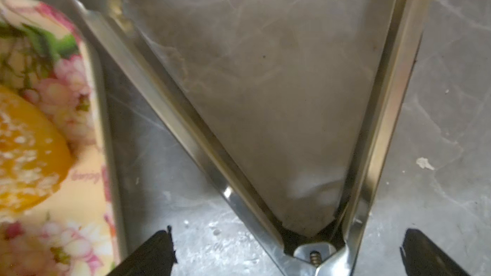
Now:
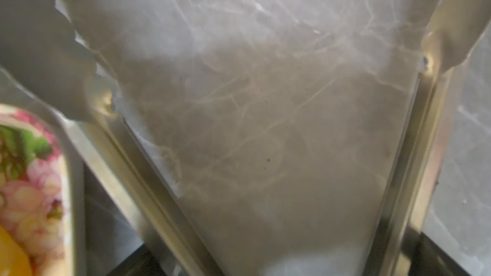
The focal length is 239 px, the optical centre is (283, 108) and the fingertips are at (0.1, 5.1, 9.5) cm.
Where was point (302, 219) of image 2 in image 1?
[297, 111]
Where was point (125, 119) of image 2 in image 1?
[134, 24]
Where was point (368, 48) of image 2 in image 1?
out of view
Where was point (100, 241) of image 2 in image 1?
[123, 132]
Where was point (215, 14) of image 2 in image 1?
out of view
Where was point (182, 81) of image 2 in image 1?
out of view
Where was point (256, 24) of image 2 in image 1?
out of view
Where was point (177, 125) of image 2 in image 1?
[180, 27]
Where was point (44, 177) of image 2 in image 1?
[69, 75]
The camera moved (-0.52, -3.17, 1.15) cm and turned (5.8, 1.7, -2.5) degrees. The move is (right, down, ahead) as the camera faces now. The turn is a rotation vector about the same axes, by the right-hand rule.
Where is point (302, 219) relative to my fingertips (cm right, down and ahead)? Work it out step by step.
Same point in image 1: (297, 111)
Lens distortion: small
Without the rotation = (297, 111) rotated by (-5.8, -1.7, 2.5) degrees = (289, 136)
Parallax in y = 136 - 219 = -83 px
Pixels from centre = 136 - 108 = 28 px
Depth = (focal length · move down - pixels from centre · move ahead) / parallax = (239 · (-3.17) - 28 · 1.15) / (-83) = (-757.63 - 32.2) / (-83) = -789.83 / (-83) = 9.5 cm
Right of the camera ≈ 0.8 cm
Down from the camera ≈ 4.2 cm
Offset = (right, down, depth) - fingertips = (0.8, 4.2, 9.5) - (0.1, 5.1, 9.5) = (0.7, -0.9, 0.0) cm
Would closing now pinch that exact spot? yes
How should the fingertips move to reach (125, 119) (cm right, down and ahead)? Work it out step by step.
Same point in image 1: (134, 24)
Lens distortion: small
Without the rotation = (134, 24) rotated by (-5.8, -1.7, 2.5) degrees = (132, 43)
Parallax in y = 43 - 119 = -76 px
Pixels from centre = 43 - 108 = -65 px
Depth = (focal length · move down - pixels from centre · move ahead) / parallax = (239 · (-3.17) - (-65) · 1.15) / (-76) = (-757.63 - (-74.75)) / (-76) = -682.88 / (-76) = 9.0 cm
Right of the camera = (x - centre x) · depth / focal length = (125 - 283) · 9.0 / 239 = -5.9 cm
Down from the camera = (y - centre y) · depth / focal length = (119 - 108) · 9.0 / 239 = 0.4 cm
Offset = (right, down, depth) - fingertips = (-5.9, 0.4, 9.0) - (0.1, 5.1, 9.5) = (-6.0, -4.7, -0.5) cm
Would closing now pinch that exact spot? no
